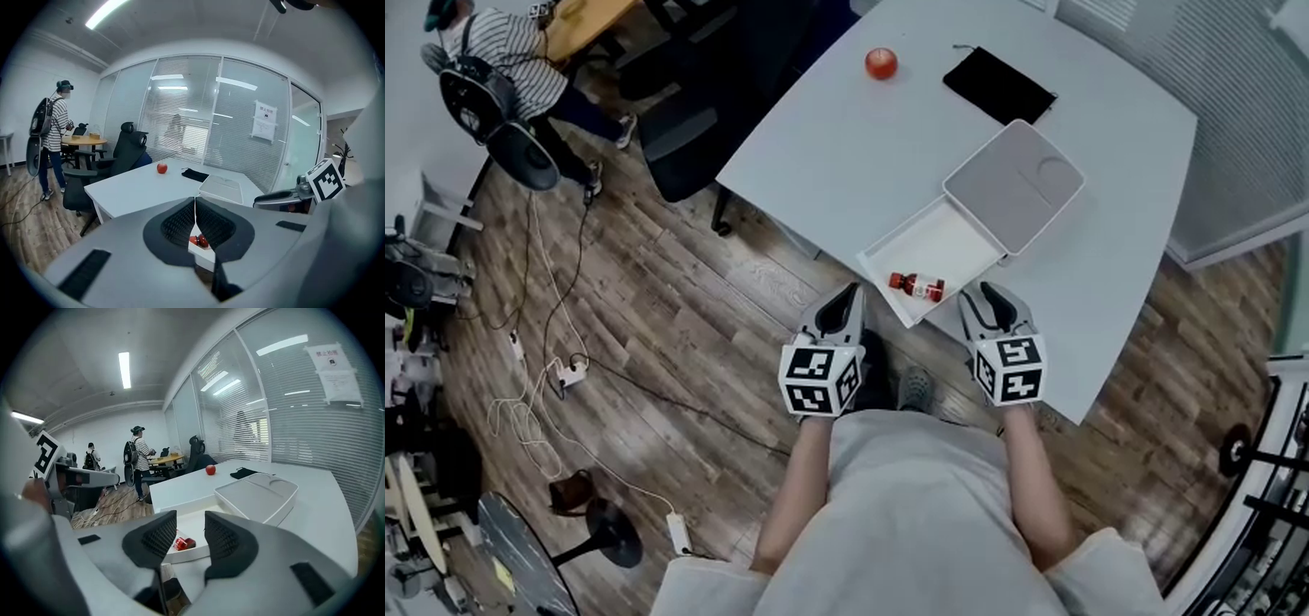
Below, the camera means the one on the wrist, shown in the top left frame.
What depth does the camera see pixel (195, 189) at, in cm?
Roughly 51.0 centimetres.
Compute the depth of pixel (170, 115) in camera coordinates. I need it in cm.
Roughly 113.9 centimetres.
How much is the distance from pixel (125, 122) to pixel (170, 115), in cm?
Roughly 77.9 centimetres.
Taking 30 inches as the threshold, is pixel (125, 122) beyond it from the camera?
Yes.
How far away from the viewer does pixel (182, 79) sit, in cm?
Roughly 106.5 centimetres.
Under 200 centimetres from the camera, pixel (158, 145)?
Yes.
